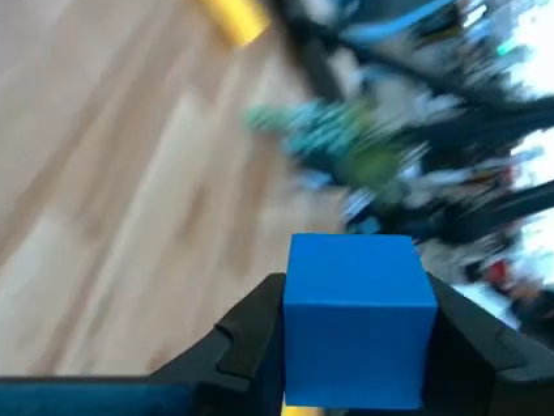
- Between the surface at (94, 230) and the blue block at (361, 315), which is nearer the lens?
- Going with the blue block at (361, 315).
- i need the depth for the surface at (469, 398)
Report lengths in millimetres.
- Roughly 67 mm from the viewpoint.
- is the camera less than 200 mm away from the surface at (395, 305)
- yes
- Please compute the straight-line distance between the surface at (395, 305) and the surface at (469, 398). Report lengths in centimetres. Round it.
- It's about 2 cm.
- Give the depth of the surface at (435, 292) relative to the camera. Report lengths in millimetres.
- That's 90 mm.
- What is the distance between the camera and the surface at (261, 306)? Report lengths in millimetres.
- About 84 mm from the camera.
